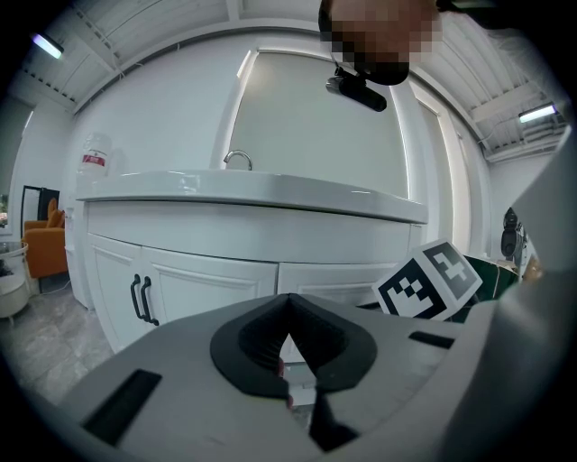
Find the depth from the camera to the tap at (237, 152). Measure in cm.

55.2 cm.

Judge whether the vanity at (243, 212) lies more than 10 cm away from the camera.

Yes.

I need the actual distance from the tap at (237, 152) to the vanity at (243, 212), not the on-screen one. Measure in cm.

49.8 cm.

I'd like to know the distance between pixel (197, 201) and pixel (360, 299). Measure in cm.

34.7 cm.

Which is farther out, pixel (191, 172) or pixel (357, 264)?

Pixel (357, 264).

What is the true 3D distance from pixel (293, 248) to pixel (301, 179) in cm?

11.4 cm.

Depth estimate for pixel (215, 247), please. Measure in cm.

21.3 cm.

